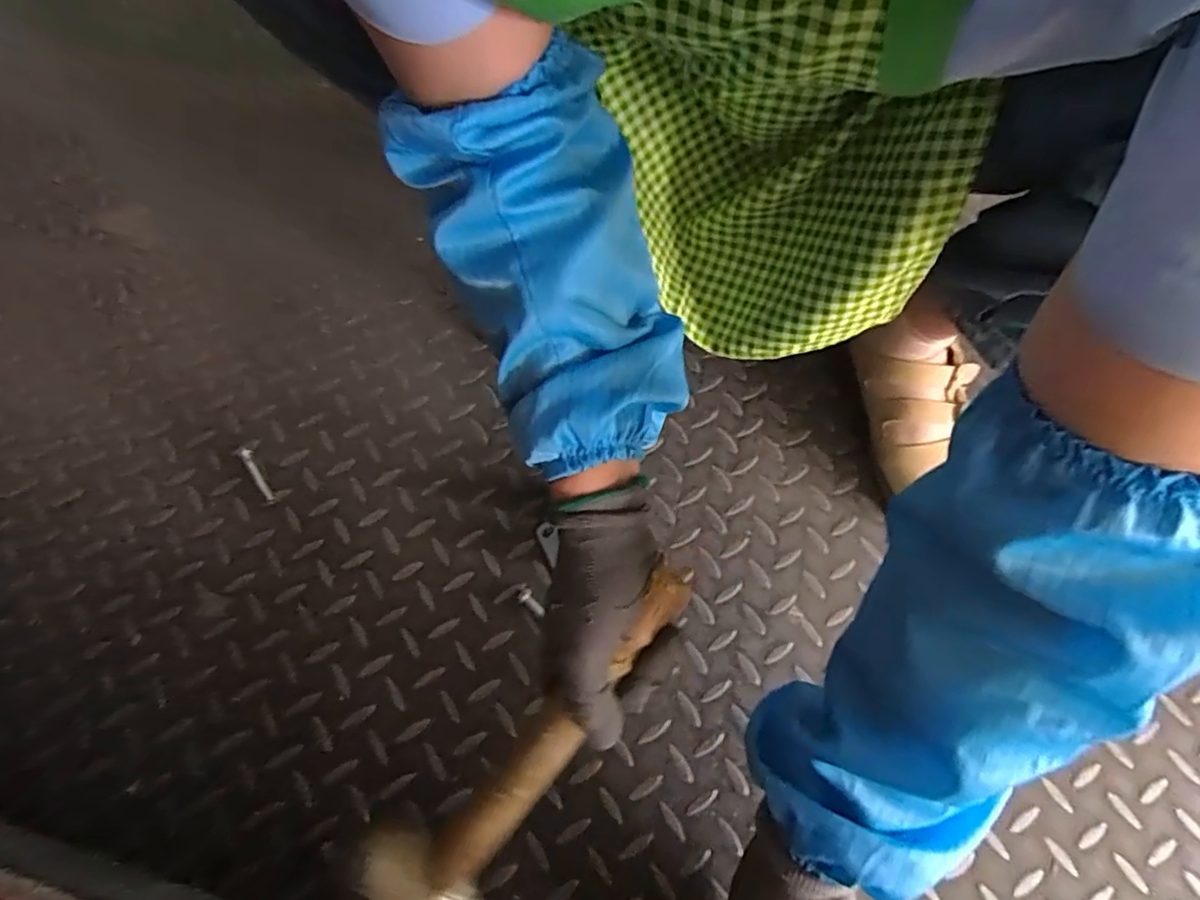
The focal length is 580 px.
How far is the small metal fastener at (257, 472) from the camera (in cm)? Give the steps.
Edge pixels: (241, 447), (274, 503)
Actual span: about 6.0 cm
Span in pixels = sqrt((274 - 241)^2 + (503 - 447)^2) = 65 px
Distance = focal length * actual span / span in pixels = 580 * 6.0 / 65 = 53.5 cm
